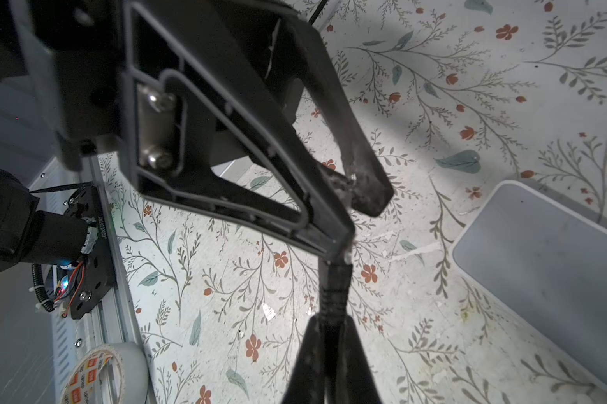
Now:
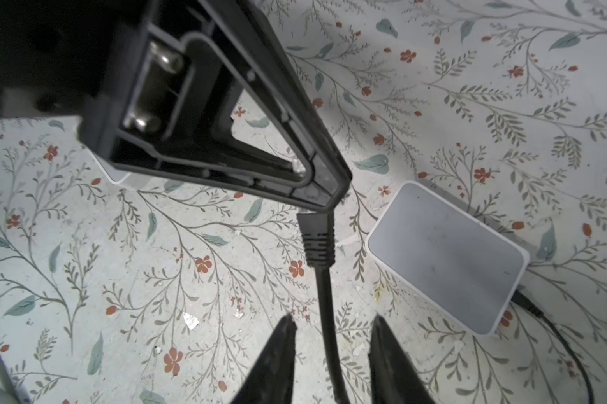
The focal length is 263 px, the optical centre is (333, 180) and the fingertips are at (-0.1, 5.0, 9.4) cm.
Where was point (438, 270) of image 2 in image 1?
[553, 297]
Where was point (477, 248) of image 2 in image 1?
out of view
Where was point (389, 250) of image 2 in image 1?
[481, 265]
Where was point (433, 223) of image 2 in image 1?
[544, 235]
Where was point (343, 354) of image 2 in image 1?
[421, 377]
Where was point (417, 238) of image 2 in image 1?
[521, 253]
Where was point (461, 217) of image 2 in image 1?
[589, 229]
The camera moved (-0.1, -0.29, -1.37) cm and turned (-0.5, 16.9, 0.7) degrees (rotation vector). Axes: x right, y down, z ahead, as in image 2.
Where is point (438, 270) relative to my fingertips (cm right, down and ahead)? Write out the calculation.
In image 1: (553, 297)
Lens distortion: small
Corrected for the turn = (553, 297) rotated by (0.5, -16.9, -0.7) degrees = (445, 273)
Shift in x = 445 - 438 = 7 px, too small to triangulate
Estimated depth: about 19.4 cm
Right of the camera: about 7.9 cm
Down from the camera: about 6.2 cm
From the fingertips = (right, down, depth) - fingertips = (7.9, 6.2, 19.4) - (-0.1, 5.0, 9.4) = (8.0, 1.2, 10.0) cm
Between the fingers? no
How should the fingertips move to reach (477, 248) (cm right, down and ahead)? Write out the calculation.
In image 1: out of view, so can't triangulate
Estimated depth: about 19.5 cm
Right of the camera: about 10.8 cm
Down from the camera: about 4.7 cm
From the fingertips = (right, down, depth) - fingertips = (10.8, 4.7, 19.5) - (-0.1, 5.0, 9.4) = (10.9, -0.3, 10.1) cm
Between the fingers? no
